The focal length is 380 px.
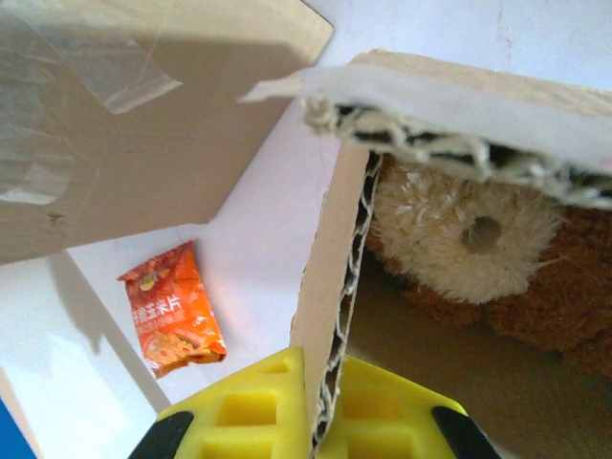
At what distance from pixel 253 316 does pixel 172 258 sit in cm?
11.3

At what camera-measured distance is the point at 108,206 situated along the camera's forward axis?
26.3 centimetres

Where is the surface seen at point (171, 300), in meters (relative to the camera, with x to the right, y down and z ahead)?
(-0.147, 0.078, 0.409)

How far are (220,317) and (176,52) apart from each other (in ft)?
1.007

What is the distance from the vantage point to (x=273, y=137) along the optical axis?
14.28 inches

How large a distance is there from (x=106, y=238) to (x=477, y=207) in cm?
26.7

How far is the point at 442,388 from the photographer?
0.166m

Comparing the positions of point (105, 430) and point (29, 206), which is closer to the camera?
point (29, 206)

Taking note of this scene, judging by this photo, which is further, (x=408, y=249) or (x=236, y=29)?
(x=236, y=29)

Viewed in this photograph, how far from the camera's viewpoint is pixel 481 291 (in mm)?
168

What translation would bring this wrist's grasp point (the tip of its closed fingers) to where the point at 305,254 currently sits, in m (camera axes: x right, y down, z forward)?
(-0.003, -0.010, 0.277)

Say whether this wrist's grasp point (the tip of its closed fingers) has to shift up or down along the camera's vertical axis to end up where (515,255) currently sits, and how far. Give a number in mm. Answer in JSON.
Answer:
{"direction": "up", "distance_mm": 24}

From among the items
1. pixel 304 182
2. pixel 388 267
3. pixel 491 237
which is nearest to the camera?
pixel 491 237

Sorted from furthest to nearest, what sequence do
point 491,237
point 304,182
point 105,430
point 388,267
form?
point 105,430 > point 304,182 > point 388,267 > point 491,237

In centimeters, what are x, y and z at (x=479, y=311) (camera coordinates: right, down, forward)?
(9.3, 4.4, 20.2)

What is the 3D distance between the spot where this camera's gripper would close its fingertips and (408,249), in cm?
9.0

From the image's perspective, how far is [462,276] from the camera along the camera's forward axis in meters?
0.166

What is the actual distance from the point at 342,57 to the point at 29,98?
0.234 metres

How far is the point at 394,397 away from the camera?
0.069m

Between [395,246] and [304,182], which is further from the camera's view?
[304,182]

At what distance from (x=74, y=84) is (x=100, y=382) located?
1.628 feet

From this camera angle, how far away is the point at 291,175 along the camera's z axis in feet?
1.187

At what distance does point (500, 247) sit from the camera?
0.155m

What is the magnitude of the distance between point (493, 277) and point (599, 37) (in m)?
0.198

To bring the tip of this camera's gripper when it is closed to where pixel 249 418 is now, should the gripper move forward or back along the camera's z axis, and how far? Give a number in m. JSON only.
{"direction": "back", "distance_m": 0.021}

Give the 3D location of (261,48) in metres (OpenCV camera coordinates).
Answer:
(-0.032, -0.127, 0.262)

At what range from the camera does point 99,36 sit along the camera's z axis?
0.168 m
